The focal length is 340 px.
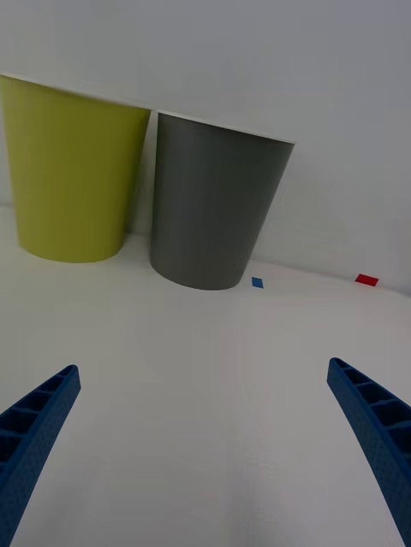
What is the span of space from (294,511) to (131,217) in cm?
52.8

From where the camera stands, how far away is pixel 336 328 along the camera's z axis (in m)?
0.49

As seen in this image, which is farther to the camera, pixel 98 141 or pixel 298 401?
pixel 98 141

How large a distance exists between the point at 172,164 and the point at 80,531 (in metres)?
0.38

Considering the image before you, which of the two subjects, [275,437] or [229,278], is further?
[229,278]

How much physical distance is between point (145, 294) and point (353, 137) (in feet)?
1.42

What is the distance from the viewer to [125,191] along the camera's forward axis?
1.631 ft

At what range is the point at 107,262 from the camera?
52.1 centimetres

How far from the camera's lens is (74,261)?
0.50 m

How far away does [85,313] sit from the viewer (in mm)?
391

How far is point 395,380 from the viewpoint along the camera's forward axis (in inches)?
15.88

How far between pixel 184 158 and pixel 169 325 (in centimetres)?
20.8

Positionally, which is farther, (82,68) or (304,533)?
(82,68)

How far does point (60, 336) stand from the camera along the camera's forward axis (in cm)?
34.6

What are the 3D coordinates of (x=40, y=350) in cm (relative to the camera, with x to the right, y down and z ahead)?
(-15.7, 7.4, 32.1)

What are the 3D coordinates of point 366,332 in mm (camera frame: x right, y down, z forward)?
(243, 87, 501)

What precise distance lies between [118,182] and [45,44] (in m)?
0.26

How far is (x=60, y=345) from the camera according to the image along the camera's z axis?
334 millimetres

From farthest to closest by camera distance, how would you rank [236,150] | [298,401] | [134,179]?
1. [134,179]
2. [236,150]
3. [298,401]

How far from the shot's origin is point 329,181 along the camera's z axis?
1.960ft

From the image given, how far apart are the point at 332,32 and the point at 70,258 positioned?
511mm

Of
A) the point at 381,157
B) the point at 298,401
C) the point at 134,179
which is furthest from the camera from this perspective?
the point at 381,157

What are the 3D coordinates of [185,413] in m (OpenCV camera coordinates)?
(-0.016, 0.121, 0.292)
